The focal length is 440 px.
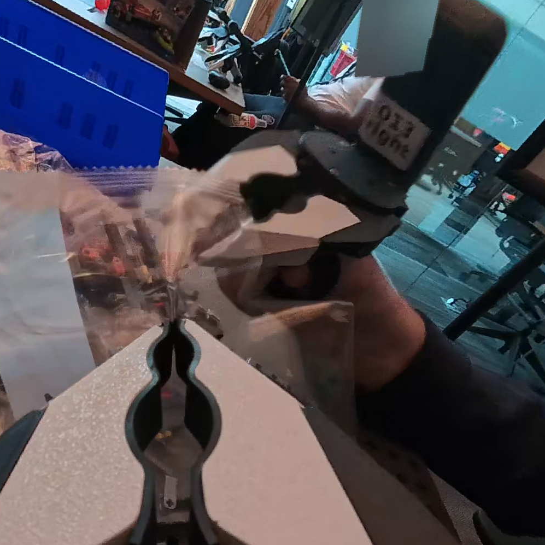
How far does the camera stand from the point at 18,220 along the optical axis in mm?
142

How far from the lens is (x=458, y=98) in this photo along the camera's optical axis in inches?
10.69

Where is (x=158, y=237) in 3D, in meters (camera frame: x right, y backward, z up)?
(-0.043, -0.164, 0.012)

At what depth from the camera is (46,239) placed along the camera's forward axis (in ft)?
0.485

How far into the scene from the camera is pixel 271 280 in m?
0.258

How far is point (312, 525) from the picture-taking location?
0.066 m

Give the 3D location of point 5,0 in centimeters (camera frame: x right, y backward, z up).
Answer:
(-32.5, -55.2, 31.8)

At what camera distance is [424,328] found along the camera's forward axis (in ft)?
1.243

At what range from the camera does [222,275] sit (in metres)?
0.204

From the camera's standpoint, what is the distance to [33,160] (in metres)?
0.397

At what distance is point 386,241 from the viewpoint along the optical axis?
4047mm
